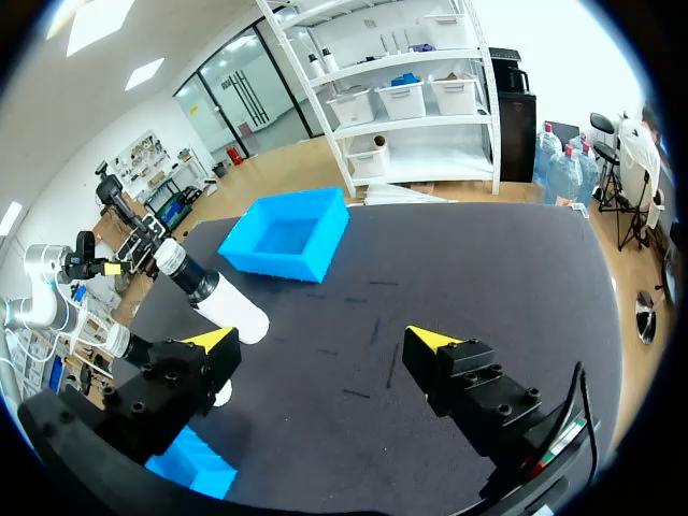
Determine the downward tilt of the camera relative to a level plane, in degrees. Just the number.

46

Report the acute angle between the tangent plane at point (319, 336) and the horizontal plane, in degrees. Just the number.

0

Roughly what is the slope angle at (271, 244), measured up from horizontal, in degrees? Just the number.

1

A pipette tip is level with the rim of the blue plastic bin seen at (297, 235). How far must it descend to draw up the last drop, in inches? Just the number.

3

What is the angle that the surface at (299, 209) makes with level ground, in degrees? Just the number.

85

